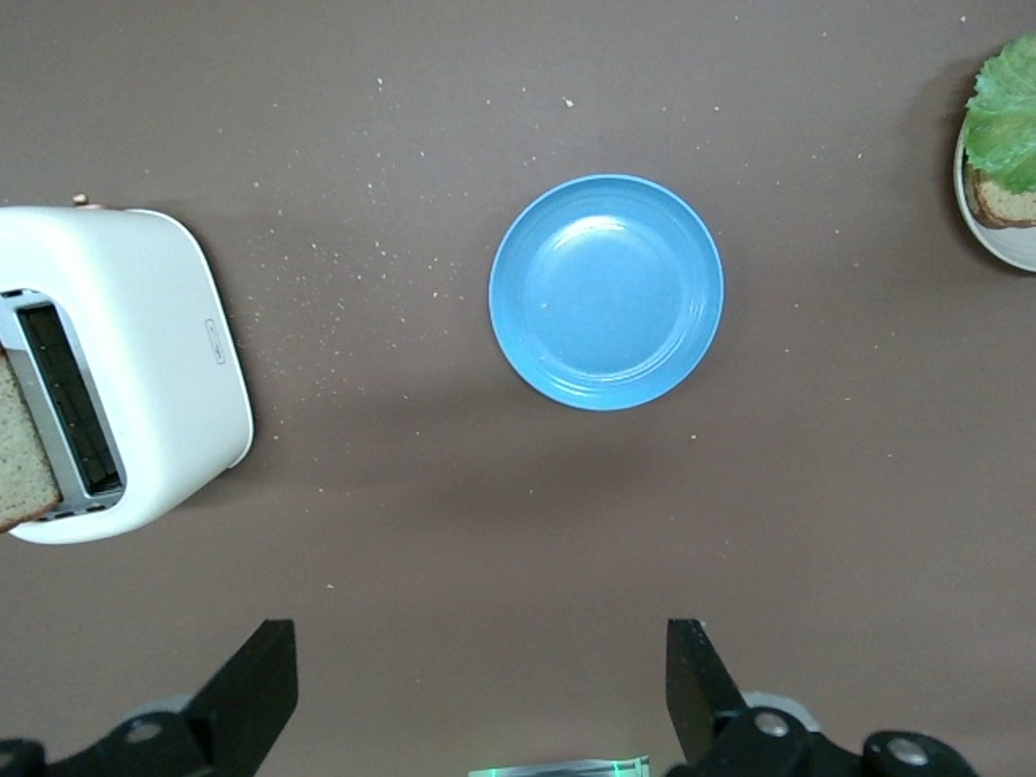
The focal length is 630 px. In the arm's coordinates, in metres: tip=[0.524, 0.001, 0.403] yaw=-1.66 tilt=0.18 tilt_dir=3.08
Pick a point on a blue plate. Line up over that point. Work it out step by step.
Blue plate: pixel (606, 282)
Spot straight below the gripper: (508, 350)
Error right in the image ~ 0.086 m
Error up in the image ~ 0.054 m
Image right, in the arm's axes = (cos(yaw), sin(yaw)) = (cos(-1.66), sin(-1.66)) = (-0.089, -0.996)
Image up, in the arm's axes = (-sin(yaw), cos(yaw)) = (0.996, -0.089)
Move = error right * image right + error up * image up = 0.086 * (-0.089, -0.996) + 0.054 * (0.996, -0.089) = (0.046, -0.090) m
Goal = tip + move = (0.524, 0.001) + (0.046, -0.090) = (0.570, -0.089) m
Length of the move = sqrt(0.046**2 + (-0.090)**2) = 0.101 m
Lined up before the move (within 0.02 m)? 0.101 >= 0.02, so no
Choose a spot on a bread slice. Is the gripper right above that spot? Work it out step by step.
Bread slice: pixel (29, 492)
Spot straight below the gripper: (508, 350)
Error right in the image ~ -0.303 m
Error up in the image ~ -0.053 m
Image right, in the arm's axes = (cos(yaw), sin(yaw)) = (cos(-1.66), sin(-1.66)) = (-0.089, -0.996)
Image up, in the arm's axes = (-sin(yaw), cos(yaw)) = (0.996, -0.089)
Move = error right * image right + error up * image up = -0.303 * (-0.089, -0.996) + (-0.053) * (0.996, -0.089) = (-0.026, 0.307) m
Goal = tip + move = (0.524, 0.001) + (-0.026, 0.307) = (0.498, 0.308) m
Length of the move = sqrt((-0.026)**2 + 0.307**2) = 0.308 m
Lined up (within 0.02 m)? 0.308 >= 0.02, so no
